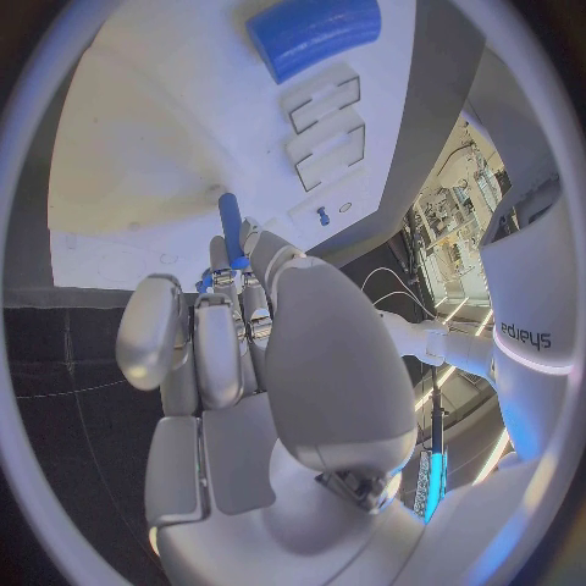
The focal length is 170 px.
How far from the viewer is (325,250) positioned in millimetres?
422

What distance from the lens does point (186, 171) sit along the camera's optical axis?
0.324ft

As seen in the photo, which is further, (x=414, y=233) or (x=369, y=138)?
(x=414, y=233)

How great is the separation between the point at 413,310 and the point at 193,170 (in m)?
0.86

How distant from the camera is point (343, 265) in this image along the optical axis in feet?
2.31

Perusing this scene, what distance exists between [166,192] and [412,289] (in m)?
0.88

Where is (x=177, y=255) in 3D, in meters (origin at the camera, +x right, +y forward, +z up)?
(-0.139, 0.178, 0.037)

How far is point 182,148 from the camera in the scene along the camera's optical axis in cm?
8.3

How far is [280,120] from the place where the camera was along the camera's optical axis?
0.10m

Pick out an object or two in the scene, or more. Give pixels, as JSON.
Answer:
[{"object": "board", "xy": [134, 160]}, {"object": "peg", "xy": [231, 228]}]

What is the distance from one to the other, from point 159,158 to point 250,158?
0.234 ft

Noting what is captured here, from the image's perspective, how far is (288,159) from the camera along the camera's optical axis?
0.13 m

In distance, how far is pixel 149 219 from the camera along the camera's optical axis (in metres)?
0.11

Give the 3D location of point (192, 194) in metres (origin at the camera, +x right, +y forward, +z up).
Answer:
(-0.083, 0.119, 0.068)

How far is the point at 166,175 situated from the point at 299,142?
0.343 feet

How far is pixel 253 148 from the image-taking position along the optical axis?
11.0 centimetres

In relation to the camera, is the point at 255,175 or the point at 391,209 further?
the point at 391,209

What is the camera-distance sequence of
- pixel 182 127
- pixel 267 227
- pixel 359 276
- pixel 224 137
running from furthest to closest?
pixel 359 276 > pixel 267 227 > pixel 224 137 > pixel 182 127
